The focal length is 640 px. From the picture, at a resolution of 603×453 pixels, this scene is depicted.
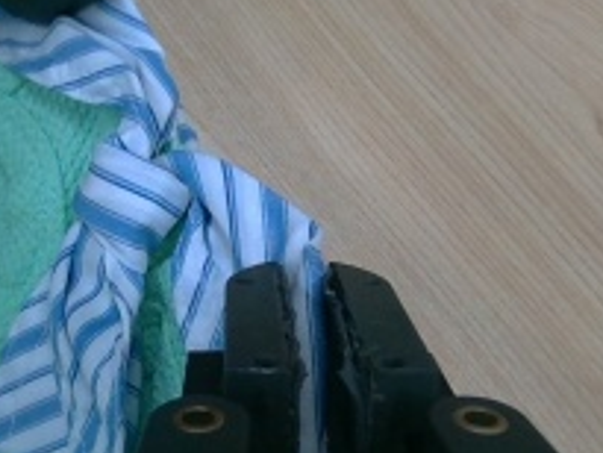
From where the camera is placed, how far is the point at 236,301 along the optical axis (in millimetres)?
85

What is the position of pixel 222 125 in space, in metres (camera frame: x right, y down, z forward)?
(-0.024, -0.030, 0.195)

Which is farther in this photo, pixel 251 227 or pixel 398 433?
pixel 251 227

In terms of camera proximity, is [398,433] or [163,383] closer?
[398,433]

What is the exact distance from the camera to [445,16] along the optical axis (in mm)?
218

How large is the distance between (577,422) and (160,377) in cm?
11.2

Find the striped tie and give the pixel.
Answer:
[133, 204]

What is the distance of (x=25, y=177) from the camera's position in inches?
5.74

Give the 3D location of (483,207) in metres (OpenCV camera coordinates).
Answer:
(0.052, -0.005, 0.190)

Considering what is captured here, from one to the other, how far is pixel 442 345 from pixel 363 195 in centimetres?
4.8

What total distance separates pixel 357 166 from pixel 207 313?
104 millimetres

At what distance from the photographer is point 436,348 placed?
17.1cm

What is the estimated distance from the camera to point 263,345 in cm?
7.6

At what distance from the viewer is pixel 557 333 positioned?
17.6 centimetres

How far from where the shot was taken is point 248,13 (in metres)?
0.213

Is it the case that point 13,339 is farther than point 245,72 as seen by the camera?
No

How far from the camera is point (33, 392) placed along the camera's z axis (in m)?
0.110

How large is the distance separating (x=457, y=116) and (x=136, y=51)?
108 millimetres
